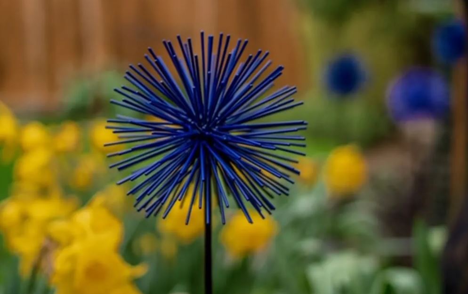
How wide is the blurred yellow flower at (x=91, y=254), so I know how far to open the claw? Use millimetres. I'd put it at 84 mm.
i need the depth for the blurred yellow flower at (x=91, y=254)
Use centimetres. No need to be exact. Approximately 89 cm.
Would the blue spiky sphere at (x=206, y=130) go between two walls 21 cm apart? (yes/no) yes
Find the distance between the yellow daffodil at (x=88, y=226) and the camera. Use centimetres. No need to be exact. Roughly 91 cm.
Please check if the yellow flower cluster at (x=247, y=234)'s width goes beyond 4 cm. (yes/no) yes
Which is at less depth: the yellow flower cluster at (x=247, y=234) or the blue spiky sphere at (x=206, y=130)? The blue spiky sphere is closer.
